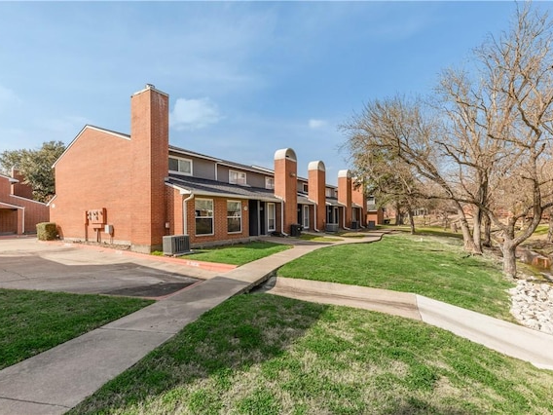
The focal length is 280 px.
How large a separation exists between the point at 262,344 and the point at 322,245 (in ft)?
41.8

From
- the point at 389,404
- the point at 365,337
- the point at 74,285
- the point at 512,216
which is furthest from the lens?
the point at 512,216

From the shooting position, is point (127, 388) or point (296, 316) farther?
point (296, 316)

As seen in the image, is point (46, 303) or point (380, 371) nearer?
point (380, 371)

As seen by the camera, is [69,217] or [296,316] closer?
[296,316]

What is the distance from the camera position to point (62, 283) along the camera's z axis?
7672mm

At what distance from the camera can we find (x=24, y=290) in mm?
6759

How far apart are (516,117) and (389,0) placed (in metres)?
6.55

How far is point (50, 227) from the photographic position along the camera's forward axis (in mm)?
18767

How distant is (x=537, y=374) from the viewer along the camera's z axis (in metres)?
4.11

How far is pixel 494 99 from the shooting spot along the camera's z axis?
1151 cm

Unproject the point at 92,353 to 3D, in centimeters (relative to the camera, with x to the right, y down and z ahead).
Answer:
(-246, 196, 385)

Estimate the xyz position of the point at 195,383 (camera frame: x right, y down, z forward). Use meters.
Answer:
(-0.90, 1.96, 3.17)

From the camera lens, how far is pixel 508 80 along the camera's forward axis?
31.9ft

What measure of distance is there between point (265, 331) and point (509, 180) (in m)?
16.0

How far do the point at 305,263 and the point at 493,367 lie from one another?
670cm

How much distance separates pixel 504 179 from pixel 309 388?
15.8 metres

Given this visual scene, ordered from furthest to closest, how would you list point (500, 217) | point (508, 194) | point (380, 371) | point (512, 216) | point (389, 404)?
point (500, 217), point (508, 194), point (512, 216), point (380, 371), point (389, 404)

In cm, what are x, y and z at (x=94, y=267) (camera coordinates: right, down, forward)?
(-646, 214, 1023)

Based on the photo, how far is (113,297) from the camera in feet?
20.9

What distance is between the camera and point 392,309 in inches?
254

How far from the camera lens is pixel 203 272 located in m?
9.40

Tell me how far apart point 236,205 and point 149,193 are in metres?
4.73
